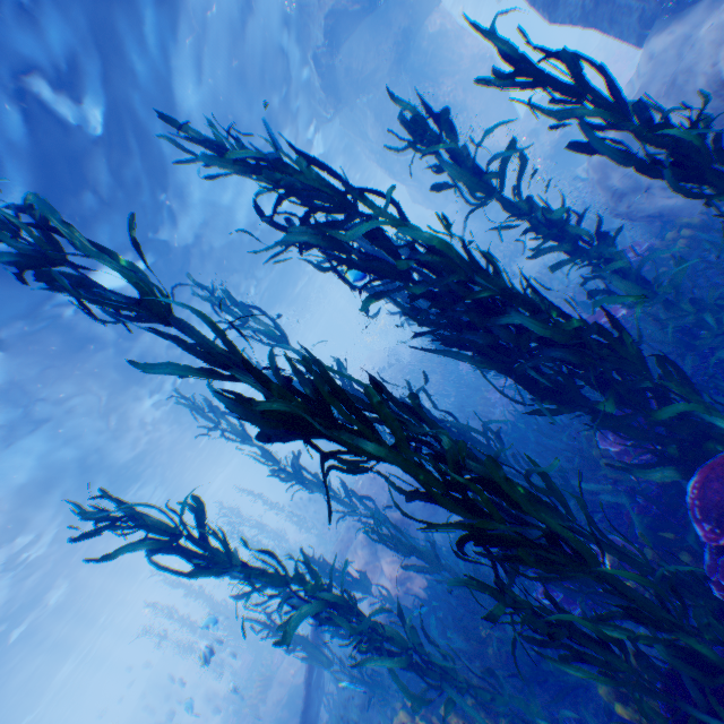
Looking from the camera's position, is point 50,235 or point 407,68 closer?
point 50,235

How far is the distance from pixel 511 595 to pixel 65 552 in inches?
945

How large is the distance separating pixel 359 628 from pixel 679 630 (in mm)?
2955

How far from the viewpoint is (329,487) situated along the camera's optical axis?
9023mm

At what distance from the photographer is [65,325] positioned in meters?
10.4

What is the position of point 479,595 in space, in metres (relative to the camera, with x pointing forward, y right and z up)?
(6.48, 2.09, -4.18)

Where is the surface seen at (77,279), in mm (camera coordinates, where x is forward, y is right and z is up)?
(2795, -2197, 633)

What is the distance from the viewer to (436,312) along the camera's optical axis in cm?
412

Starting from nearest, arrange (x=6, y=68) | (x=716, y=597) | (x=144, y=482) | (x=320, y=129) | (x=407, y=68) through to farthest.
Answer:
(x=716, y=597)
(x=6, y=68)
(x=407, y=68)
(x=320, y=129)
(x=144, y=482)

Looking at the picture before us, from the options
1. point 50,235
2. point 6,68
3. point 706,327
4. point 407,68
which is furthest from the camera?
point 407,68

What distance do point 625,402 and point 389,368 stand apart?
1717 cm

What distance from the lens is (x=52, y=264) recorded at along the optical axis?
2740 mm

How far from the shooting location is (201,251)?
14938 millimetres

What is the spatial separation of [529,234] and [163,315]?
64.4ft

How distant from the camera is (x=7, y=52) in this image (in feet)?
19.9

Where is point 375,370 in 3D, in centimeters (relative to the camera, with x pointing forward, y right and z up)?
(3225, 116, -76)

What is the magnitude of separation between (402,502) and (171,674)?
14.4 metres

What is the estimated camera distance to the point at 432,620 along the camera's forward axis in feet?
22.9

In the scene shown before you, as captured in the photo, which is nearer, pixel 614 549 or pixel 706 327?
pixel 614 549

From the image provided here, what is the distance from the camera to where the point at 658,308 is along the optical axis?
6051 millimetres

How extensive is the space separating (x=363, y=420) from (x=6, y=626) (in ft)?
81.5

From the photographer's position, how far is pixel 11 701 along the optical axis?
75.8 feet

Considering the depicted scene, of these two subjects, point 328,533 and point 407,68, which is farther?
point 328,533
